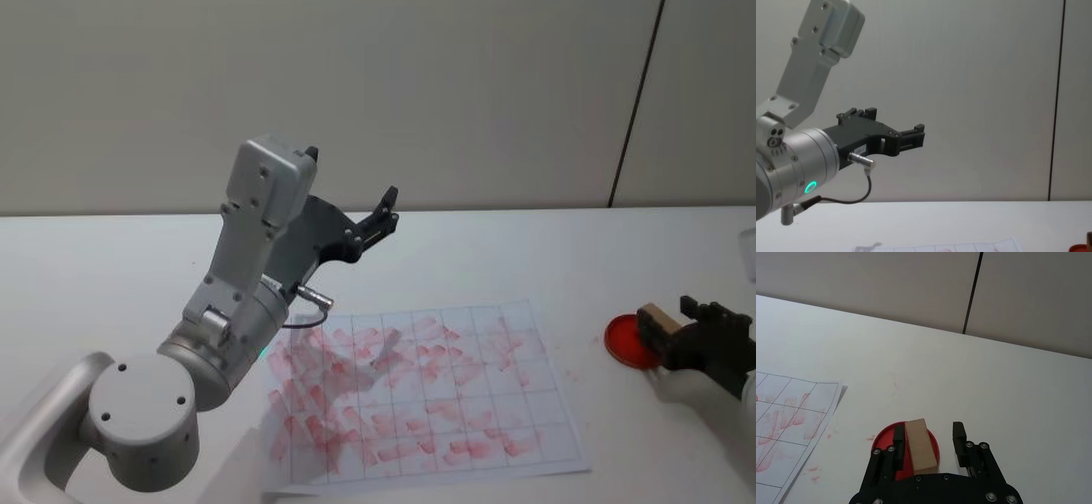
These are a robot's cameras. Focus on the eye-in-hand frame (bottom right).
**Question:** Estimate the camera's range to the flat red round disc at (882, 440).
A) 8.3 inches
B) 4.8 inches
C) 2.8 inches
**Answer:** A) 8.3 inches

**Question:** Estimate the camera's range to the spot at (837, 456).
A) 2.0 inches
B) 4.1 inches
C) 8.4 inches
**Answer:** C) 8.4 inches

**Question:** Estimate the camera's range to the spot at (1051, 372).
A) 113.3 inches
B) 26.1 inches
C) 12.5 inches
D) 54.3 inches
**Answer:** C) 12.5 inches

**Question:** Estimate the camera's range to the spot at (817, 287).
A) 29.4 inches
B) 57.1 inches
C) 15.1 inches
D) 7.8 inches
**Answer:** C) 15.1 inches

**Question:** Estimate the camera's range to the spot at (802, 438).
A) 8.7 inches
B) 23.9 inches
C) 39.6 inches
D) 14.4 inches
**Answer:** A) 8.7 inches

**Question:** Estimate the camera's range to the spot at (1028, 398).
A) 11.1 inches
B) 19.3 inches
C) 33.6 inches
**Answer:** A) 11.1 inches

